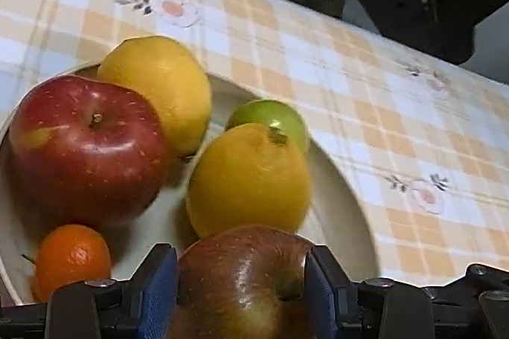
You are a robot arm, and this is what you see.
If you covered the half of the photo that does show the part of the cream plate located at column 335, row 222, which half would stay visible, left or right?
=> left
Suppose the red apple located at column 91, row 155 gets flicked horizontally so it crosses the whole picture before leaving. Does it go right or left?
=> right
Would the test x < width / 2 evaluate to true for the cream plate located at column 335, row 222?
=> no
